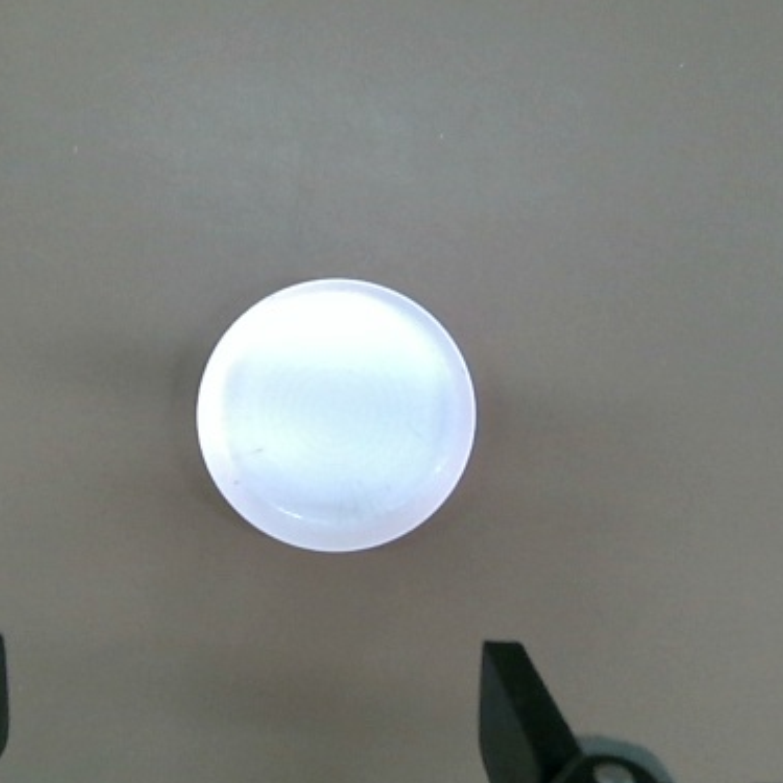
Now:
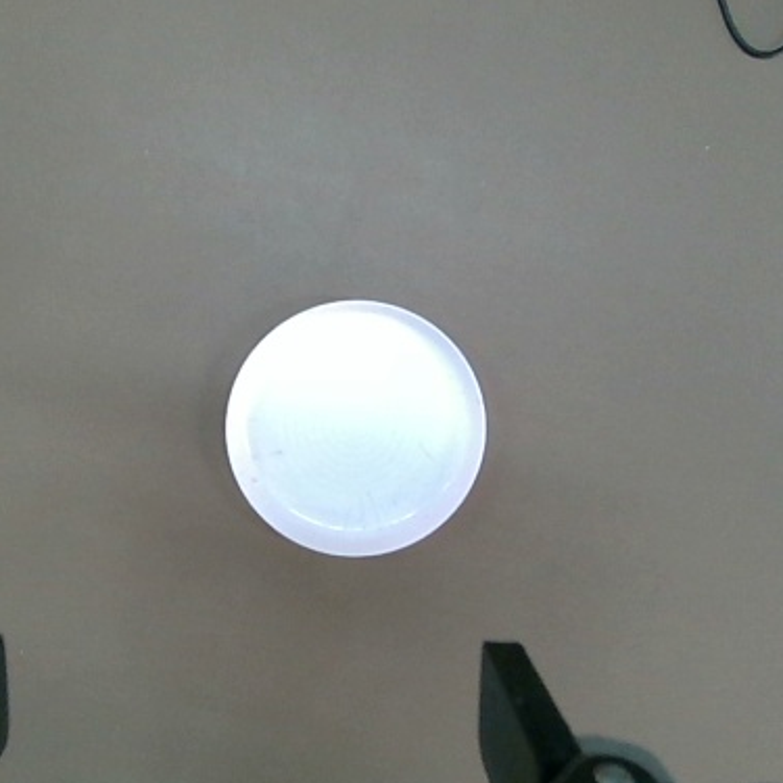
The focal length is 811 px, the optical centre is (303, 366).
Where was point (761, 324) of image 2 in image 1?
[759, 251]
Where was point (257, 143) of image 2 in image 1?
[193, 123]
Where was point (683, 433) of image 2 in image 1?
[688, 378]
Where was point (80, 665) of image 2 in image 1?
[83, 693]
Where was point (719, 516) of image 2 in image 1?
[735, 462]
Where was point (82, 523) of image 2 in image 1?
[64, 548]
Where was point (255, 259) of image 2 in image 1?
[207, 249]
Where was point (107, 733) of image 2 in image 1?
[120, 759]
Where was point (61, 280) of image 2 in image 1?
[5, 297]
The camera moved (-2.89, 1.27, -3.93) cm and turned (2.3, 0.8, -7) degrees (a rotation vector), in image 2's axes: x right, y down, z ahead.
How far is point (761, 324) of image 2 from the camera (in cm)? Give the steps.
In image 1: (759, 251)
Lens distortion: small
With the camera's turn undone = (759, 251) rotated by (-2.3, -0.8, 7) degrees = (751, 340)
Shift in y = 340 - 324 = 16 px
Pixels from centre = 340 - 366 = -26 px
Depth = (focal length * move down - pixels from centre * move ahead) / shift = (811 * 1.27 - (-26) * (-3.93)) / 16 = (1029.97 - 102.18) / 16 = 927.79 / 16 = 58.0 cm
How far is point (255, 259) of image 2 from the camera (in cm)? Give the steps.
In image 1: (207, 249)
Lens distortion: small
With the camera's turn undone = (207, 249) rotated by (-2.3, -0.8, 7) degrees = (209, 270)
Shift in x = 209 - 255 = -46 px
Pixels from centre = 209 - 303 = -94 px
Depth = (focal length * move right - pixels from centre * move ahead) / shift = (811 * (-2.89) - (-94) * (-3.93)) / (-46) = (-2343.79 - 369.42) / (-46) = -2713.21 / (-46) = 59.0 cm
